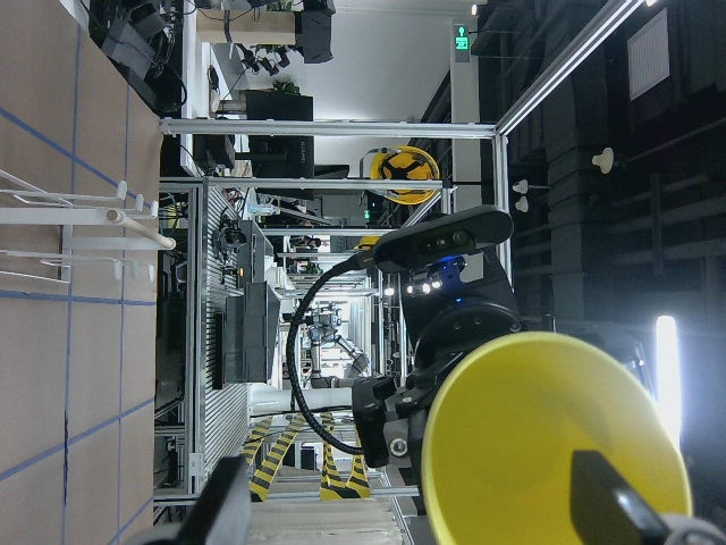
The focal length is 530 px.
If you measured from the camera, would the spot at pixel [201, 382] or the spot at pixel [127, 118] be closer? the spot at pixel [127, 118]
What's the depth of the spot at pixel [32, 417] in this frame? ~76.4 cm
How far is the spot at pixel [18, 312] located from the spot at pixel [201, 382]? ~108.0 cm
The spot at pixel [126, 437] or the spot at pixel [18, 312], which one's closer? the spot at pixel [18, 312]
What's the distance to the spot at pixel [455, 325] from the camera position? ~29.8 cm
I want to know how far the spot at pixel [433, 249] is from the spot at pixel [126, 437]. ~102.5 cm
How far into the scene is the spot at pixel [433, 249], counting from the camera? ~32.0 cm
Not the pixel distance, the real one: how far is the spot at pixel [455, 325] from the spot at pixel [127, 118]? ~107.5 cm
